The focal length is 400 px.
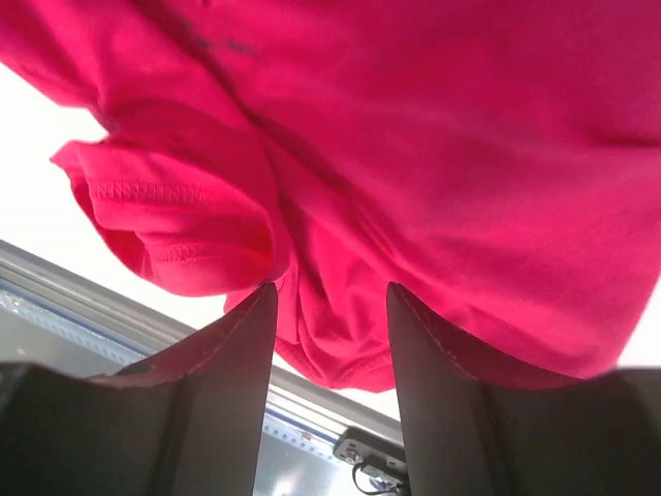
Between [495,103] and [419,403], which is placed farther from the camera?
[495,103]

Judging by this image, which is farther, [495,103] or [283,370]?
[283,370]

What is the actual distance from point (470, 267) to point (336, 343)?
10.0cm

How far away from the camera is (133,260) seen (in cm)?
17.9

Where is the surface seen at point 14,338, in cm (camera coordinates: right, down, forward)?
(-45.2, 12.1, 56.8)

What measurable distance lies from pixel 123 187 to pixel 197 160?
29 mm

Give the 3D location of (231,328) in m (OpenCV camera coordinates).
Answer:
(-0.025, 0.019, 0.102)

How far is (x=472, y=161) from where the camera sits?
144mm

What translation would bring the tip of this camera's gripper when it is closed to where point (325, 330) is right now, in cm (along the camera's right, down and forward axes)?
(-0.2, 2.7, 8.3)

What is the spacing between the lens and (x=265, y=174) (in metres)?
0.17

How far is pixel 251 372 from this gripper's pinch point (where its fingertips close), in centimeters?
5.0

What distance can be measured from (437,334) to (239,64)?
0.405 feet

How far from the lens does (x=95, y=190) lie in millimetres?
150

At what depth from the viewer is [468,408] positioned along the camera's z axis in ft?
0.20

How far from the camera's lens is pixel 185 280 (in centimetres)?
16.0

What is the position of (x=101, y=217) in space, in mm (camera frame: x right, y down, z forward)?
(-88, -14, 153)

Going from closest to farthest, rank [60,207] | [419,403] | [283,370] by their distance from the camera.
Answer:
[419,403]
[60,207]
[283,370]

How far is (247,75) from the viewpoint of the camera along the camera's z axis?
0.510ft

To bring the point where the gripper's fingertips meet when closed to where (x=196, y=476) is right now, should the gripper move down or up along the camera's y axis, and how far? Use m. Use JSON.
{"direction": "down", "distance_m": 0.023}

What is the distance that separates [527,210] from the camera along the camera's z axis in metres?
0.14

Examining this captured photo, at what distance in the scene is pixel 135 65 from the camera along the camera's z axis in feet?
0.48

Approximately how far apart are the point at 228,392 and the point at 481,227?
0.11m

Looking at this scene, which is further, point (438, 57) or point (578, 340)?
point (578, 340)

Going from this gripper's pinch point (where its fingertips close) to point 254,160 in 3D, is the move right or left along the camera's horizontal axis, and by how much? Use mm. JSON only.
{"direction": "left", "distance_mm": 30}

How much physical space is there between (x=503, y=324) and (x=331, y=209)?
9.3 centimetres

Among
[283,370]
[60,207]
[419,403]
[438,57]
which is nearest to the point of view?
[419,403]

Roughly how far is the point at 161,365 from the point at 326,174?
0.374ft
